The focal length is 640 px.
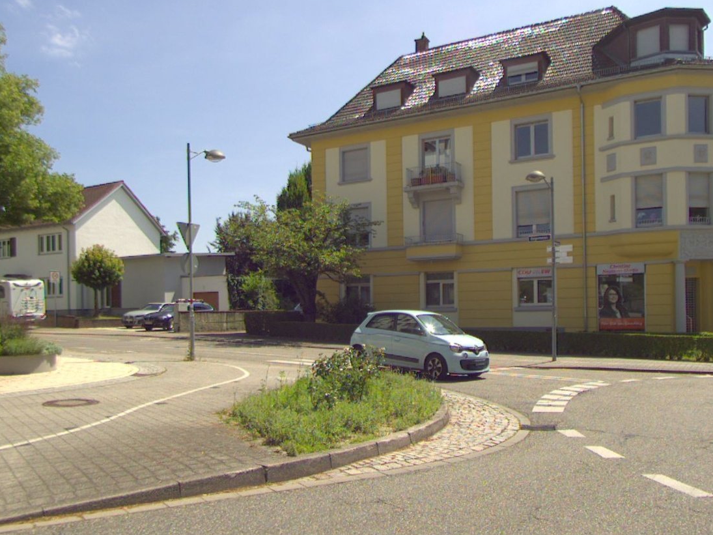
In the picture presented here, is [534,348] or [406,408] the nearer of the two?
[406,408]

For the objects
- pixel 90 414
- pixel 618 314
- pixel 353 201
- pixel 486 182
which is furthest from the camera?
pixel 353 201

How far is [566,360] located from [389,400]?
11.4 meters

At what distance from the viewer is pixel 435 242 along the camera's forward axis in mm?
30656

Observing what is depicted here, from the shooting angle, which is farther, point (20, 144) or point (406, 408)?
point (20, 144)

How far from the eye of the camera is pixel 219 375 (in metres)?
12.2

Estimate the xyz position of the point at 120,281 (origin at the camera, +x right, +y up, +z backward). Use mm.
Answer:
(-16094, -920, -43236)

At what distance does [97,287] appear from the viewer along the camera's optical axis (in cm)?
4440

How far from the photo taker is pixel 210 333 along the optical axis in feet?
94.9

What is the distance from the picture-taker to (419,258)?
105 feet

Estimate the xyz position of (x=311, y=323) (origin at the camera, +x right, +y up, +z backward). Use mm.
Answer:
(-1977, -2375, -27995)

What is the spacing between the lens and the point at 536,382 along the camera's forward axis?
13397mm

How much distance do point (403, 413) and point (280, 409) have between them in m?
1.75

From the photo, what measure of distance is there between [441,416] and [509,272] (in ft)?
72.6

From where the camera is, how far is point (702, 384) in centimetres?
1319

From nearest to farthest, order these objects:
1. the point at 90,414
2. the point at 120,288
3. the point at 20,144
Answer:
the point at 90,414 → the point at 20,144 → the point at 120,288

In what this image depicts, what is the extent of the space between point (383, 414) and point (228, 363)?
7.94 m

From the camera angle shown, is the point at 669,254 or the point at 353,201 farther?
the point at 353,201

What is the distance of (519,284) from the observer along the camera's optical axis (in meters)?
34.9

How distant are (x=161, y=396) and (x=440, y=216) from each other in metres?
24.0

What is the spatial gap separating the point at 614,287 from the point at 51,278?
37.2 meters

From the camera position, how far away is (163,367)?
13552 millimetres

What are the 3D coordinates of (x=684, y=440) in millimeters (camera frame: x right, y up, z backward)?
(3875, -1974, -7608)
